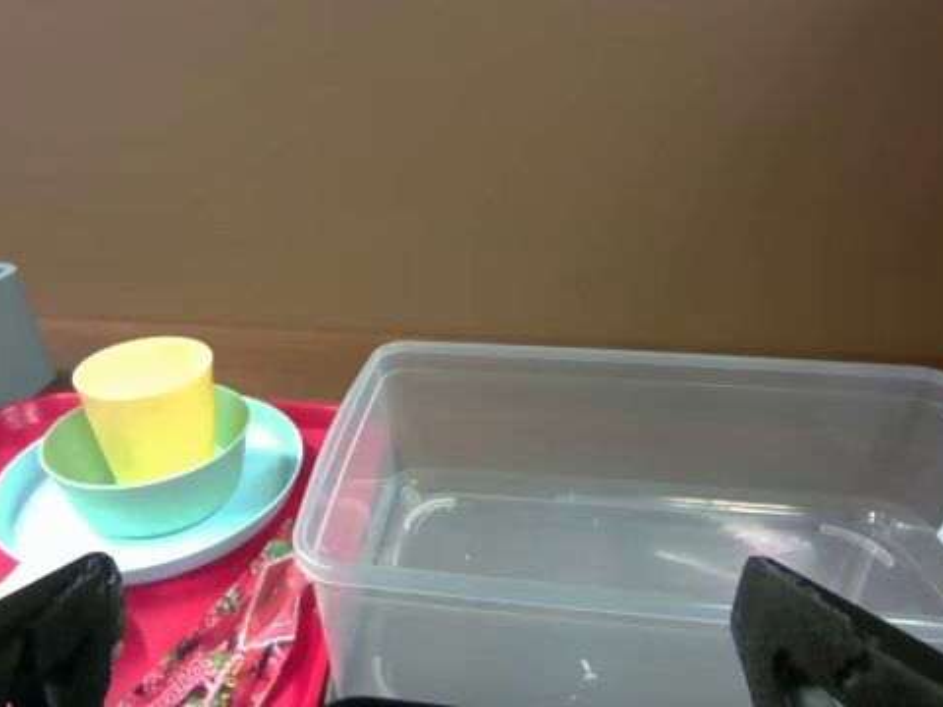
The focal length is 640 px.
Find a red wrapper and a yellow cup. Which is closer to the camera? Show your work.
Red wrapper: pixel (219, 670), depth ~ 27.6 cm
Yellow cup: pixel (162, 374), depth ~ 37.0 cm
Compare the depths: 27.6 < 37.0
Closer to the camera: red wrapper
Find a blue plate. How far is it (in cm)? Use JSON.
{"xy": [34, 523], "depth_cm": 36.6}
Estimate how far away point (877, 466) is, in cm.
36.1
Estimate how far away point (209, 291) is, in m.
0.63
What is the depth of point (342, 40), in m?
0.52
